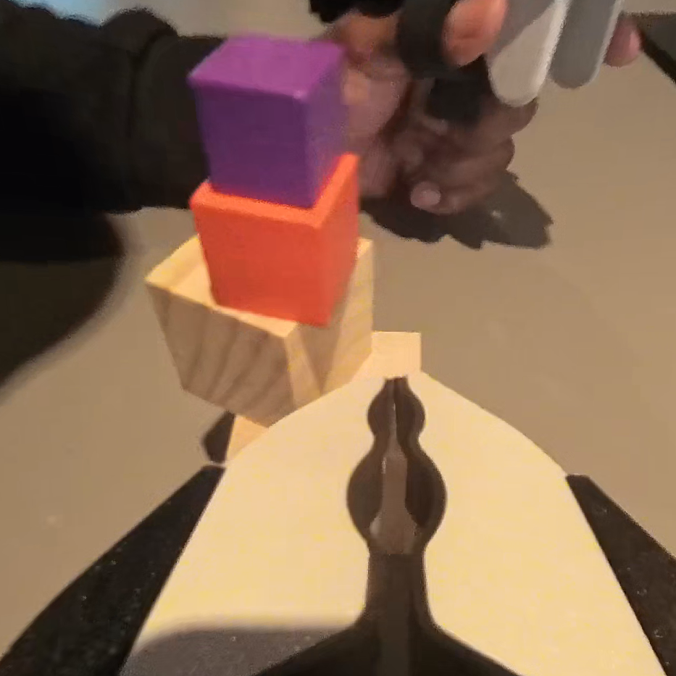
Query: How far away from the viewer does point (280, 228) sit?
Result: 11 cm
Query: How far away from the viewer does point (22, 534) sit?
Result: 19 cm
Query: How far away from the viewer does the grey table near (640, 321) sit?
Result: 25 cm
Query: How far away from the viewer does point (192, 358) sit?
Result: 15 cm
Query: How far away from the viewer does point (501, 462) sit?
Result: 9 cm
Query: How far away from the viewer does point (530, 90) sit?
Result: 22 cm
